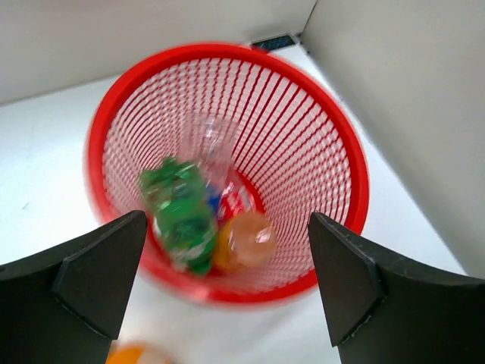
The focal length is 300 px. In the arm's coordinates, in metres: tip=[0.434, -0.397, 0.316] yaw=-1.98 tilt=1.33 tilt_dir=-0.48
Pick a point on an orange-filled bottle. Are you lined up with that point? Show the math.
Orange-filled bottle: at (246, 239)
Where the gripper would land if lowered vertically: (174, 283)
Offset right in the image: about 0.071 m
Offset up in the image: about 0.042 m
Image right, in the arm's axes = (cos(yaw), sin(yaw)) = (cos(-1.98), sin(-1.98)) = (-0.398, -0.917)
Image up, in the arm's axes = (-sin(yaw), cos(yaw)) = (0.917, -0.398)
Move = offset right * image right + offset up * image up = 0.071 * (-0.398, -0.917) + 0.042 * (0.917, -0.398) = (0.010, -0.082) m
Target = tip + move = (0.434, -0.397) + (0.010, -0.082) = (0.444, -0.479) m
Length of the move = sqrt(0.010^2 + (-0.082)^2) = 0.083 m
Lined up (within 0.02 m)? 0.083 >= 0.02, so no
